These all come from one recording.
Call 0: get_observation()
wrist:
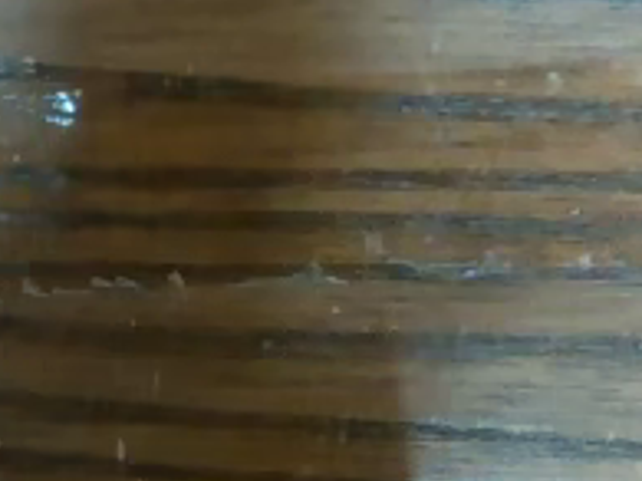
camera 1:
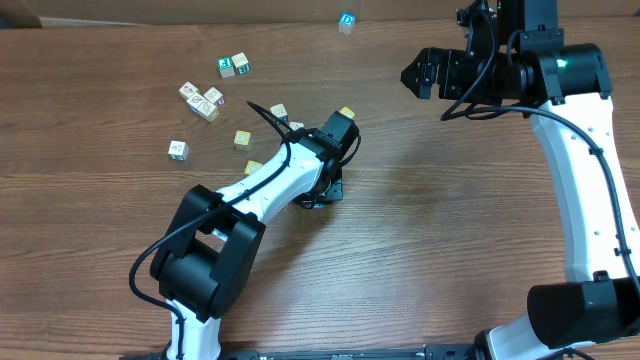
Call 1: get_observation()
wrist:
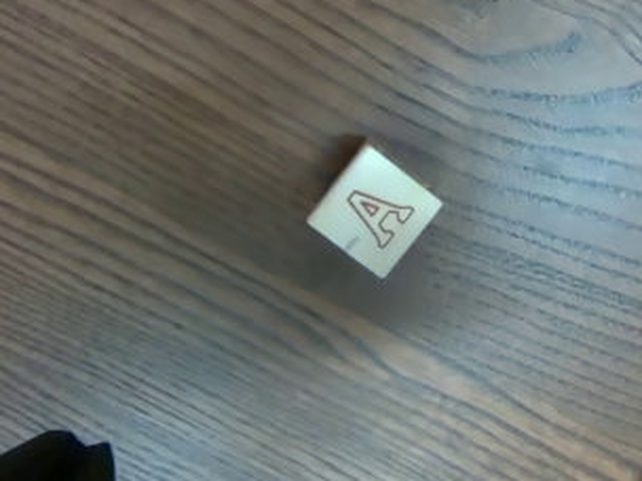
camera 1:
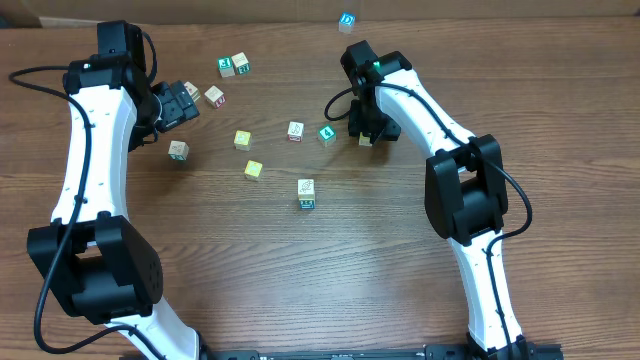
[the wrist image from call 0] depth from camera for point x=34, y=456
Looking through the camera, point x=34, y=456 is about 9.6 centimeters away.
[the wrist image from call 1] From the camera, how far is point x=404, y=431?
From the look of it, point x=404, y=431 is 25.1 centimeters from the camera.
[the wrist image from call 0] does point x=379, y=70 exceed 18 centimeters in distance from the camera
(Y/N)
N
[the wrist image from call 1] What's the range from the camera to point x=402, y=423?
From the look of it, point x=402, y=423 is 25.1 centimeters from the camera.
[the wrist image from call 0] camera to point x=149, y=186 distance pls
Point x=149, y=186 has a depth from the camera of 9.1 centimeters.
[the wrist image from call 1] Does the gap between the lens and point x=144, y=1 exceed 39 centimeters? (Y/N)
N
